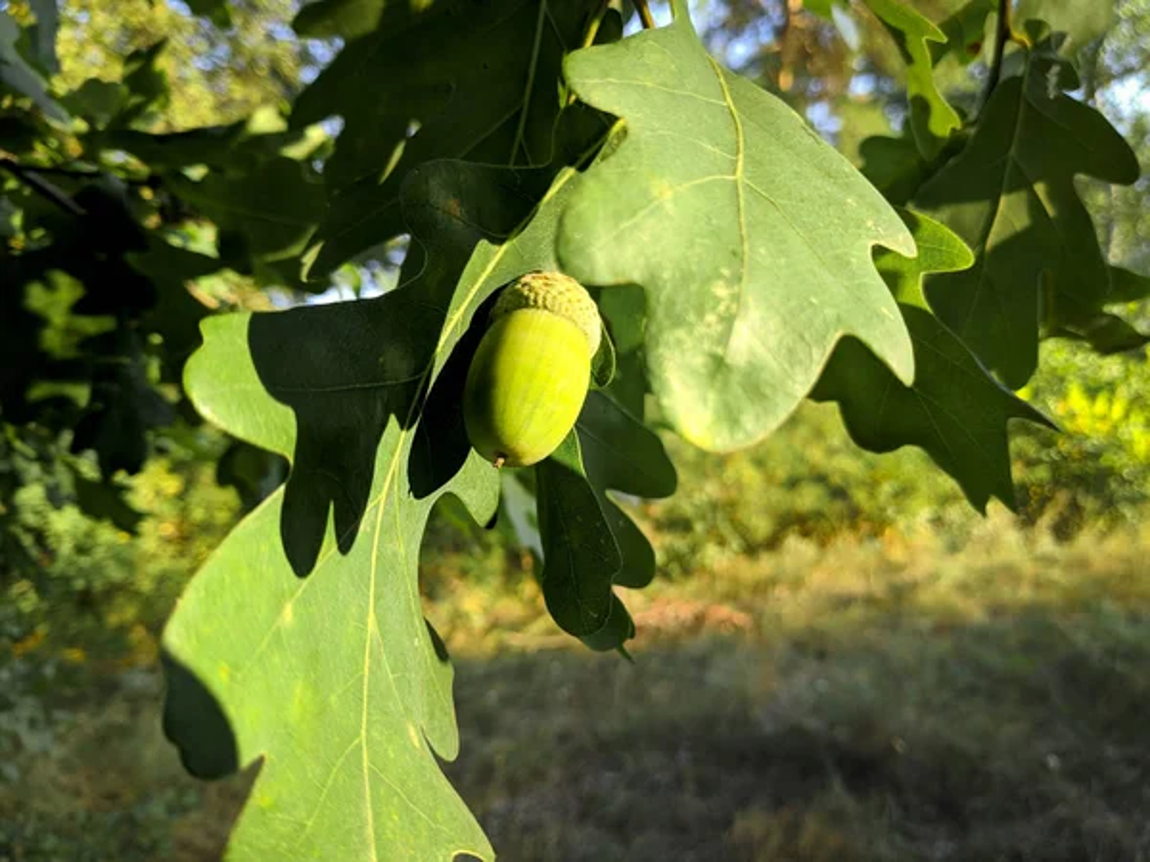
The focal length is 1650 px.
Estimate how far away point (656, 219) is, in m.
0.218
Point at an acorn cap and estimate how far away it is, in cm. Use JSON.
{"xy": [552, 301], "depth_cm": 24.5}
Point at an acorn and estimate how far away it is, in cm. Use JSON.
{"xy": [531, 368], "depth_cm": 23.5}
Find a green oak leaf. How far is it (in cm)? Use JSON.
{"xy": [347, 548], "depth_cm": 25.7}
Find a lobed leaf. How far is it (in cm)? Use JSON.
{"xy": [1024, 215], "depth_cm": 35.7}
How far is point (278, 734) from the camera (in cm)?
24.7
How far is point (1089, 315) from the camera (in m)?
0.355
